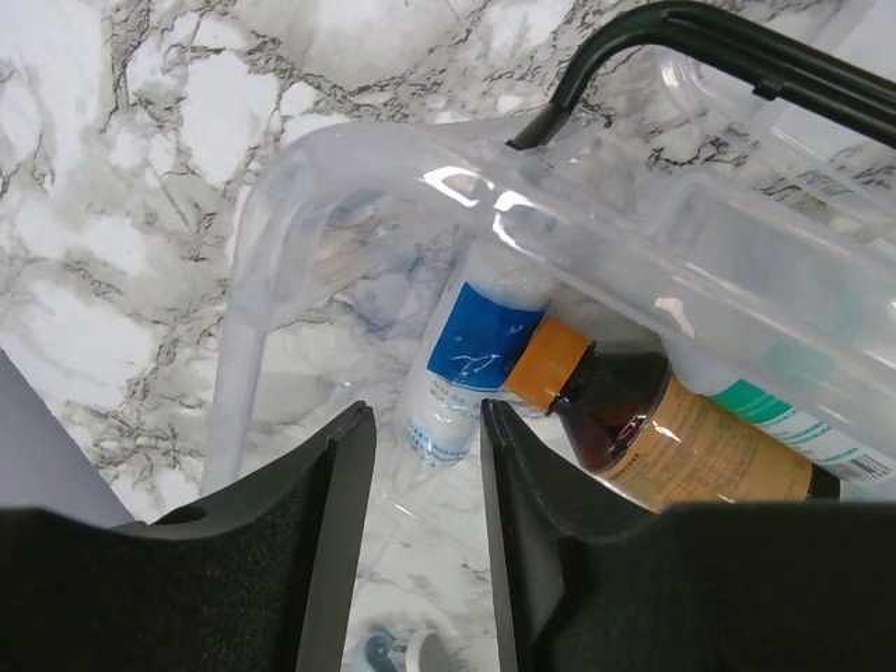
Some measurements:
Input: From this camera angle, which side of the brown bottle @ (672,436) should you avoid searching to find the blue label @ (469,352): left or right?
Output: right
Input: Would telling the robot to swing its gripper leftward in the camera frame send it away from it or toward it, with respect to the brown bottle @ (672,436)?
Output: away from it
